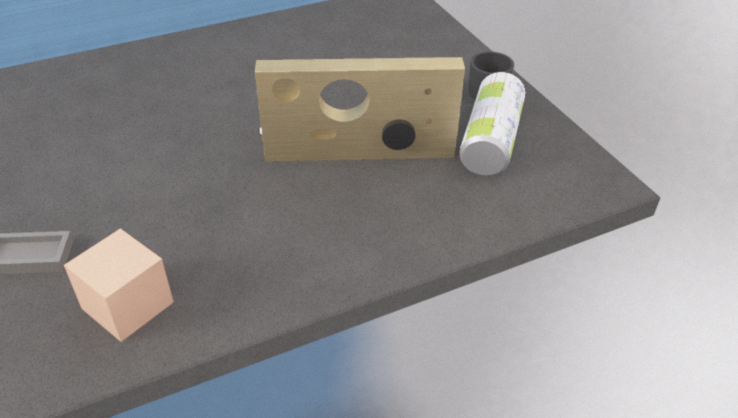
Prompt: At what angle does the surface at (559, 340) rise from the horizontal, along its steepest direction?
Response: about 0°

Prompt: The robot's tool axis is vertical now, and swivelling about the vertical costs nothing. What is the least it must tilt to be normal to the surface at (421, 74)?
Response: about 89°

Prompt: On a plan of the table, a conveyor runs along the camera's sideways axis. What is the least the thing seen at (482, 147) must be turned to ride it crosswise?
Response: about 16°

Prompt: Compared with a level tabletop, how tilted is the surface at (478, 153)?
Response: about 90°

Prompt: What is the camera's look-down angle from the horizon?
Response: about 43°

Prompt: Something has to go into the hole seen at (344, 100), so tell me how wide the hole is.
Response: about 5 cm

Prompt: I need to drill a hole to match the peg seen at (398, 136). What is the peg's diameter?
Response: about 4 cm

